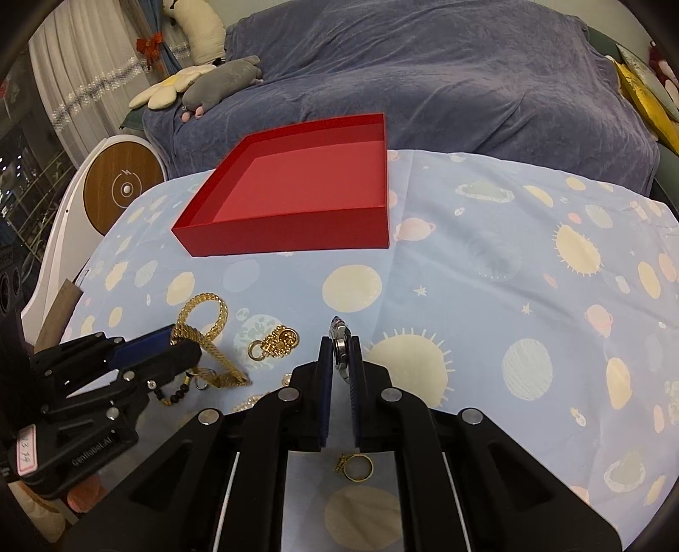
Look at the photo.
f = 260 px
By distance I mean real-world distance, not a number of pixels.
what is distance between the point at (502, 141) and the point at (525, 432)
A rough figure will do.
Answer:
About 780mm
Less than 100mm between the lens and the point at (195, 381)? Answer yes or no.
Answer:
No
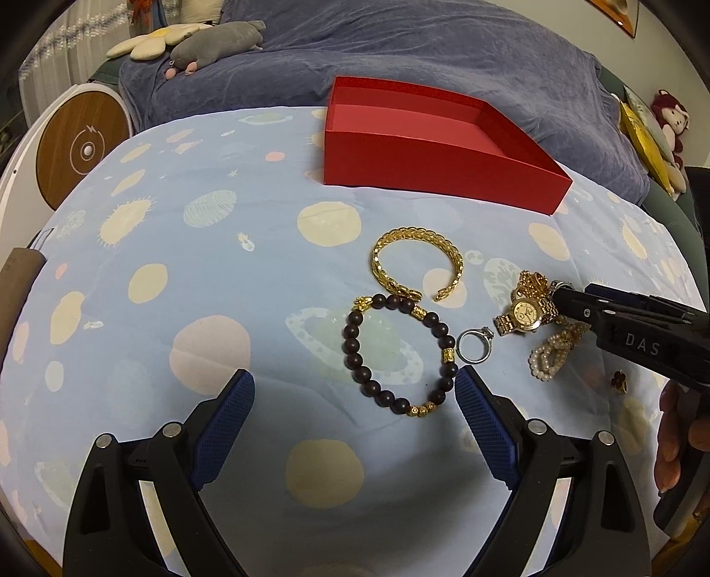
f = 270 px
what is distance between the point at (495, 455) and the point at (356, 147)
A rough figure will do.
Answer:
About 203mm
Less than 30mm between the lens and the point at (495, 455)? Answer yes or no.
Answer:
No
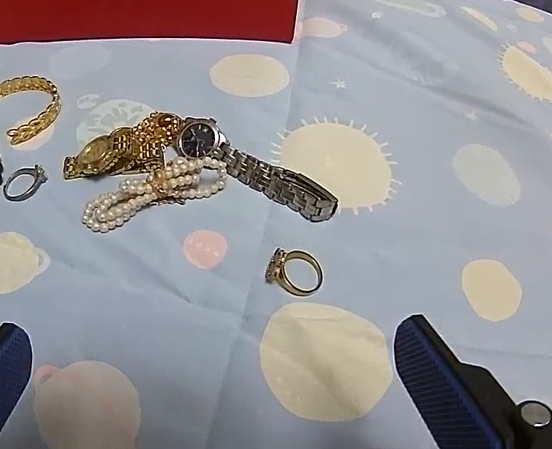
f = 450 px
what is distance between the point at (287, 392) and the point at (454, 422)
A rough figure will do.
Answer:
About 88mm
Less than 900mm between the lens and the point at (514, 16)? Answer yes or no.
Answer:
Yes
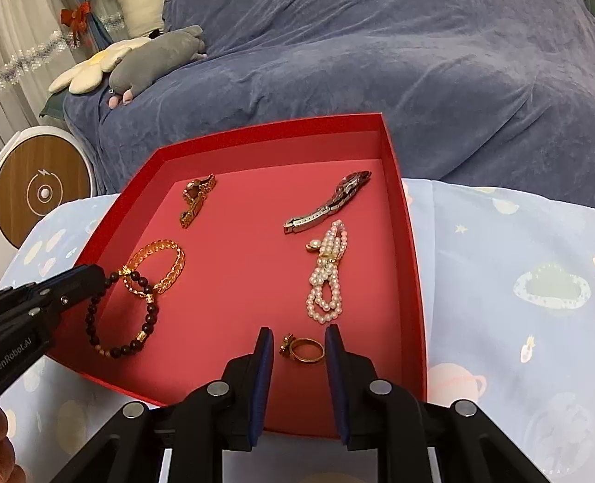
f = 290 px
what is distance between the point at (412, 268) and the point at (510, 206)
A rough figure will do.
Answer:
About 141mm
Less than 1000mm between the lens and the point at (291, 52)? Answer yes or no.
Answer:
Yes
